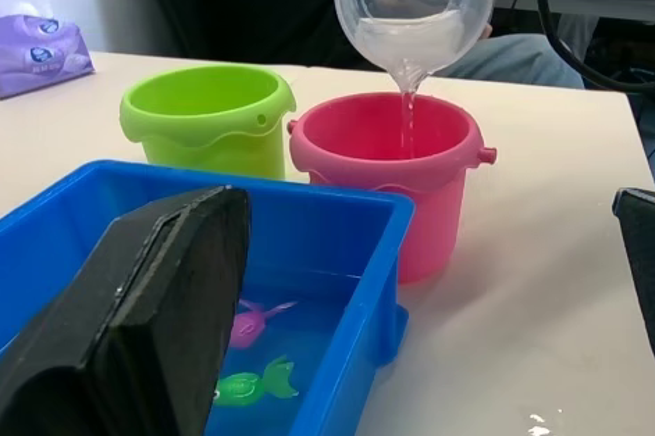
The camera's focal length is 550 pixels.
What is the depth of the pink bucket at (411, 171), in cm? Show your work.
Physical size ≈ 11.1 cm
Opposite edges: (343, 97), (458, 222)
Size in the image = √((458 - 343)² + (222 - 97)²) = 170 px
Depth = focal length × physical size / size in the image = 550 × 11.1 / 170 = 35.9 cm
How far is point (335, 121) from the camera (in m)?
0.35
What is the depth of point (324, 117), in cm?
34.1
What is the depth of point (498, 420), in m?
0.25
